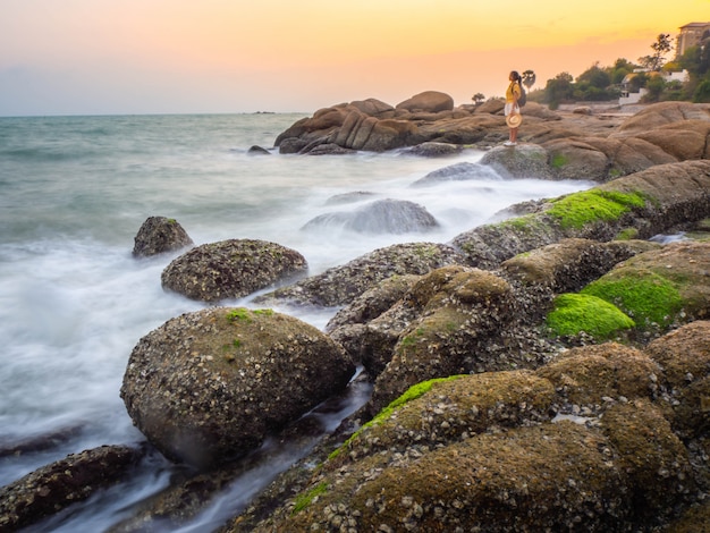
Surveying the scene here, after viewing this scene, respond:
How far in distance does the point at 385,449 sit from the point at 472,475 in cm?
54

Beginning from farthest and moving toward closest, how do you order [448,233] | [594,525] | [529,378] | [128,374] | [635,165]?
[635,165] → [448,233] → [128,374] → [529,378] → [594,525]

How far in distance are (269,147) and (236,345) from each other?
41034mm

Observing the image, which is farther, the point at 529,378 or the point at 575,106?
the point at 575,106

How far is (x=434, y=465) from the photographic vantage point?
2643 mm

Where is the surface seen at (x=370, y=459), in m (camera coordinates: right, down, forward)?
(0.09, 1.10, 2.83)

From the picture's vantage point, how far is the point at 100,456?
4535 mm

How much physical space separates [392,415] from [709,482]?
1.69 meters

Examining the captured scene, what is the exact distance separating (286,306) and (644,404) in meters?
5.35

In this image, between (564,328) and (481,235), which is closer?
(564,328)

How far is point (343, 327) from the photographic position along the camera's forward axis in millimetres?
6090

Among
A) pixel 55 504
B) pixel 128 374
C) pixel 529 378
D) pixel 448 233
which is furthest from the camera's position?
pixel 448 233

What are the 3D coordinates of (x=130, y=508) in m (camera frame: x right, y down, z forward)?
(-1.89, 2.04, 4.20)

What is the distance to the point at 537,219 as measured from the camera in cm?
894

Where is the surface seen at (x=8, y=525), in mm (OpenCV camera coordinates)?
(-2770, 2072, 3973)

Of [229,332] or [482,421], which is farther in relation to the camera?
[229,332]

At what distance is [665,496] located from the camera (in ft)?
8.38

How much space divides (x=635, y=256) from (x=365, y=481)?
4806 millimetres

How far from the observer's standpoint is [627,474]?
8.48 ft

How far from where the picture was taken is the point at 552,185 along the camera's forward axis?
16.0 m

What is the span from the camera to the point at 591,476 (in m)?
2.57

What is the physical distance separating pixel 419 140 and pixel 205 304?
88.5ft

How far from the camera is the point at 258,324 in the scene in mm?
5090
